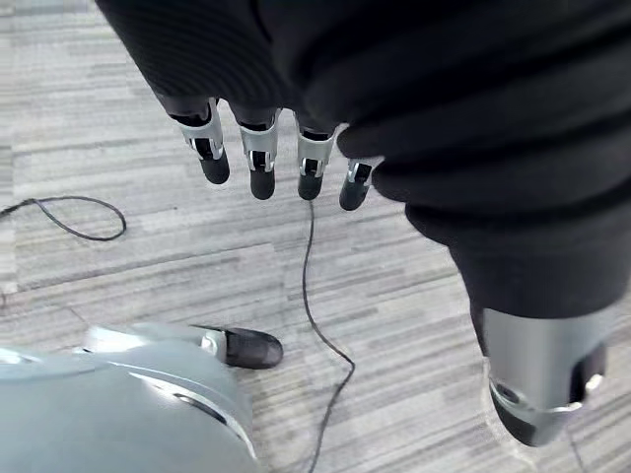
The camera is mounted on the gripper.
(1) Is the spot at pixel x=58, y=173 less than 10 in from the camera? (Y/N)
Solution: N.
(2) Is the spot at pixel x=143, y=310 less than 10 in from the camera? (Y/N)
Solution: N.
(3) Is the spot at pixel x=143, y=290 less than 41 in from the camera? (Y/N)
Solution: Y.
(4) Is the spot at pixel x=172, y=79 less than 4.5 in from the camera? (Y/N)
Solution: Y.
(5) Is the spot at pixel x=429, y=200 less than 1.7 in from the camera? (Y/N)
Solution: N.
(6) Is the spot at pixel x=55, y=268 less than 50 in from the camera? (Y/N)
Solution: Y.
